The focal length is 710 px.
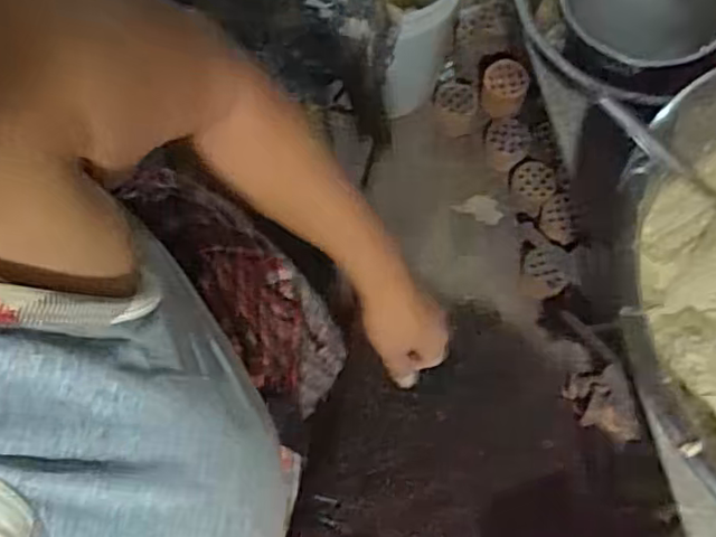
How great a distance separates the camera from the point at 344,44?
99.5 centimetres

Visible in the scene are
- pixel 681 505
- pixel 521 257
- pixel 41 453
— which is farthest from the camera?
pixel 521 257

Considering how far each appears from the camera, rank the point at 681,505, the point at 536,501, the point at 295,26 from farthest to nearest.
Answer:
the point at 536,501, the point at 295,26, the point at 681,505

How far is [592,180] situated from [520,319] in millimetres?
332

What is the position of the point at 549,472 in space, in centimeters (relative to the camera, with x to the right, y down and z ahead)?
(38.5, 40.9, 141.5)

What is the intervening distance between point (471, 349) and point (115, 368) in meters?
1.345

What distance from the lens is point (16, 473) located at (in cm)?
21.3

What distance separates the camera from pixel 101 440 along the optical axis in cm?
23.5

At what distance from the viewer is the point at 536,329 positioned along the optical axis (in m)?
1.504

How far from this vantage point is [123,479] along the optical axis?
243mm

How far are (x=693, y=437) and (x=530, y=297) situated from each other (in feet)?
2.969

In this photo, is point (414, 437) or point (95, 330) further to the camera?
point (414, 437)

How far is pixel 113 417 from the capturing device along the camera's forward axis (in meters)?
0.236

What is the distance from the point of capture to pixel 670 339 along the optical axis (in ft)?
2.570

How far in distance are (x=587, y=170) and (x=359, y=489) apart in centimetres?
81.4

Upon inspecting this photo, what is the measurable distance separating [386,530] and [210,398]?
1.199 m

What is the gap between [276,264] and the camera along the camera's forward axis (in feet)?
1.869

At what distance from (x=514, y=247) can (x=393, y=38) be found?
560mm

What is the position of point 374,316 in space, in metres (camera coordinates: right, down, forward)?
(0.013, 0.036, 0.544)

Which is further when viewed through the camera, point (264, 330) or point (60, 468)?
point (264, 330)

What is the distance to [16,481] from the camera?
0.701 feet

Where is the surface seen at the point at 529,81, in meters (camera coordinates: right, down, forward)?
(0.379, -0.413, 1.555)
